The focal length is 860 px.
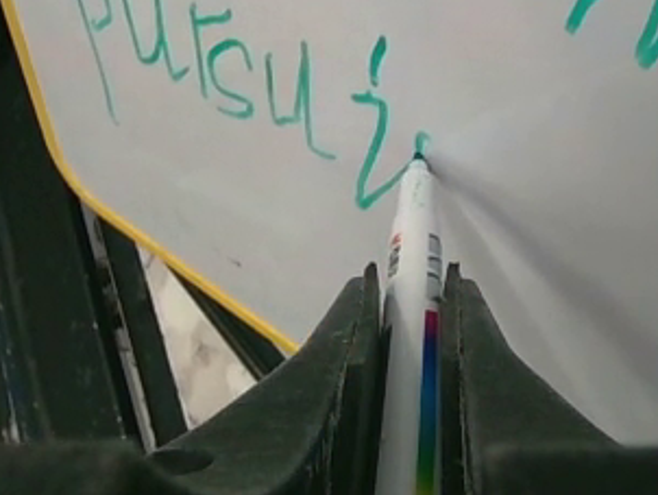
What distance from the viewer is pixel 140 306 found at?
423mm

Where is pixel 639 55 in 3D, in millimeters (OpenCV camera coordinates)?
(55, -34, 144)

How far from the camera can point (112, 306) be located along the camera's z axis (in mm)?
437

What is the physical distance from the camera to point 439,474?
0.099 m

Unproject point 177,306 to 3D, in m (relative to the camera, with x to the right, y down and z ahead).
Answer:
(-0.067, 0.026, 0.405)

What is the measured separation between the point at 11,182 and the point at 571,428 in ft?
1.462

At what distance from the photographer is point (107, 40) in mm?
281

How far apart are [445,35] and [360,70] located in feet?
0.101

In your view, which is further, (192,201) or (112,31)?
(192,201)

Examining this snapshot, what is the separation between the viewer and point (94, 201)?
1.201 ft

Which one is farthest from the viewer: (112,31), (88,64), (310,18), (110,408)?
(110,408)

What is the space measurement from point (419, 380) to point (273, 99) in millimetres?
133

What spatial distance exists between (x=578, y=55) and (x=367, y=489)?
94 mm

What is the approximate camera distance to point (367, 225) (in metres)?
0.236

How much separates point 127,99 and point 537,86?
169mm

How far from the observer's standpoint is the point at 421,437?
0.105 m

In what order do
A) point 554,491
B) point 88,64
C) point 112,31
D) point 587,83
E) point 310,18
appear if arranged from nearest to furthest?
point 554,491, point 587,83, point 310,18, point 112,31, point 88,64

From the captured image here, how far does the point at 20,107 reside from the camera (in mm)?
490

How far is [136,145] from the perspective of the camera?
0.309 meters

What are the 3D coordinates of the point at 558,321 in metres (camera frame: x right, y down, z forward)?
(0.055, 0.018, 0.201)

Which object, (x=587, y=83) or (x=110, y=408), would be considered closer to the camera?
(x=587, y=83)

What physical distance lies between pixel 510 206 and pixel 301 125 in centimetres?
6.8

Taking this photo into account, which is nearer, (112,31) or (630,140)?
(630,140)
